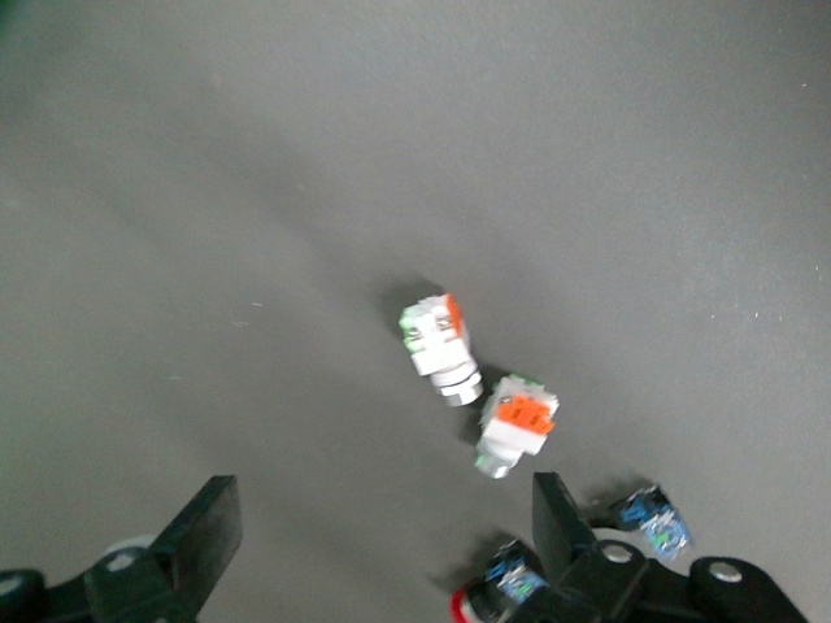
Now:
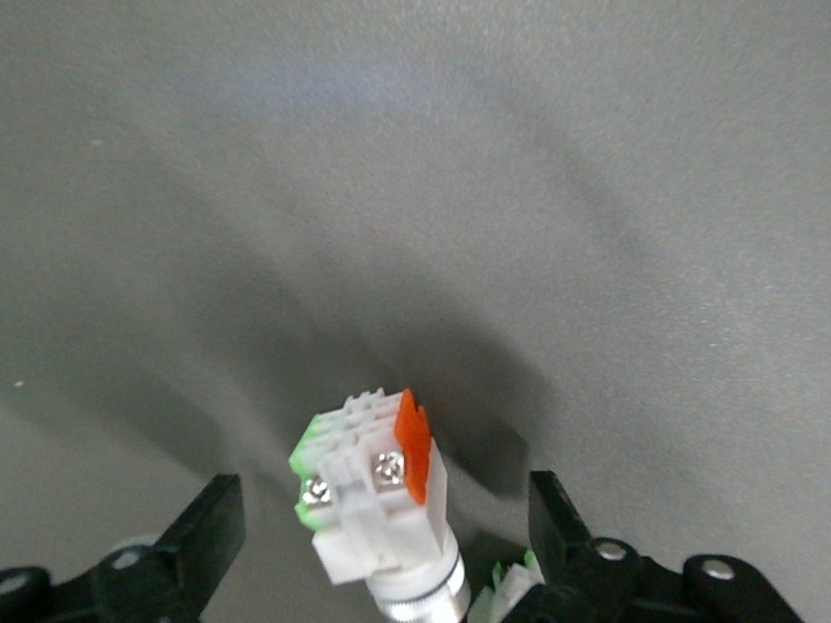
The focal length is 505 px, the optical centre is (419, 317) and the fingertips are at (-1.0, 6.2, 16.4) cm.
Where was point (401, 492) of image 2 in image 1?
[450, 330]
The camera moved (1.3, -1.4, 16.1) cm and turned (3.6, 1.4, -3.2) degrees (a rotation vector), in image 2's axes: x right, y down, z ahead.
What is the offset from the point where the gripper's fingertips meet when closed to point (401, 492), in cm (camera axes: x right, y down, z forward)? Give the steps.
In image 1: (450, 330)
Lens distortion: small
Without the rotation = (450, 330) rotated by (-3.6, -1.4, 3.2) degrees = (436, 363)
Parallax in y = 363 − 492 = -129 px
Pixels from centre = 363 − 317 = 46 px
Depth = (focal length × move down − pixels from centre × move ahead) / parallax = (505 × (-1.4) − 46 × 16.1) / (-129) = (-707 − 740.6) / (-129) = -1447.6 / (-129) = 11.2 cm
Right of the camera = (x − centre x) × depth / focal length = (401 − 419) × 11.2 / 505 = -0.4 cm
Down from the camera = (y − centre y) × depth / focal length = (492 − 317) × 11.2 / 505 = 3.9 cm
From the fingertips = (right, down, depth) − fingertips = (-0.4, 3.9, 11.2) − (-1.0, 6.2, 16.4) = (0.6, -2.3, -5.2) cm
Would the fingertips close on that exact spot? no
